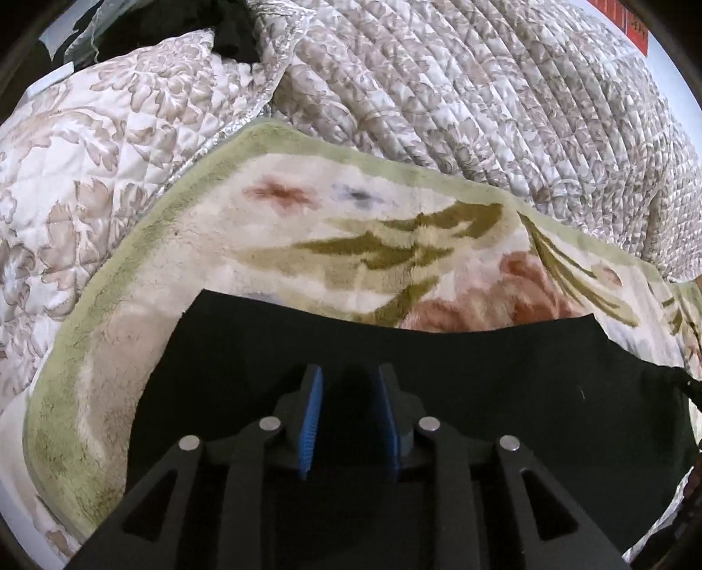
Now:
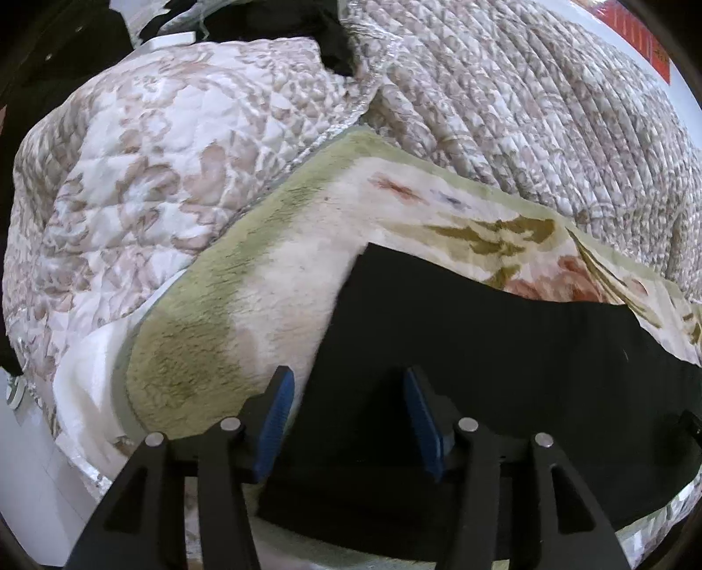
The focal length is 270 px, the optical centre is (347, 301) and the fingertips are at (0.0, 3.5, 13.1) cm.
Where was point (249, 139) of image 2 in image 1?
[97, 182]
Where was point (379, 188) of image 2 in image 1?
[254, 200]
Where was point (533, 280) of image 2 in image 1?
[456, 297]
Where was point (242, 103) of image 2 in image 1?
[88, 144]
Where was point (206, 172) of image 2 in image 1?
[55, 238]
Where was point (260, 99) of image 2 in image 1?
[111, 129]
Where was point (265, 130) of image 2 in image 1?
[119, 163]
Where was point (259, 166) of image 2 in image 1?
[116, 205]
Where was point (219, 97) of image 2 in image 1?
[62, 149]
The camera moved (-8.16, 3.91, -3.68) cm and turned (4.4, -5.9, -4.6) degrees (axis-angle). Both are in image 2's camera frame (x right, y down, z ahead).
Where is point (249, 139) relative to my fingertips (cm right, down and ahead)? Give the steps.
In image 1: (97, 182)
Lens distortion: too large to triangulate
Depth by eye: about 17.7 cm
Right of the camera: about -7.8 cm
Down from the camera: about -12.9 cm
Offset = (right, down, depth) - fingertips = (-7.8, -12.9, 17.7) - (0.0, 3.5, 13.1) = (-7.8, -16.4, 4.6) cm
Is that point where the fingertips would close? no
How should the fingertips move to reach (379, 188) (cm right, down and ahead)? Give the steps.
In image 1: (254, 200)
Lens distortion: too large to triangulate
Depth by eye: about 25.2 cm
Right of the camera: about 3.2 cm
Down from the camera: about -11.2 cm
Offset = (right, down, depth) - fingertips = (3.2, -11.2, 25.2) - (0.0, 3.5, 13.1) = (3.2, -14.7, 12.1) cm
Is that point where the fingertips would close? no
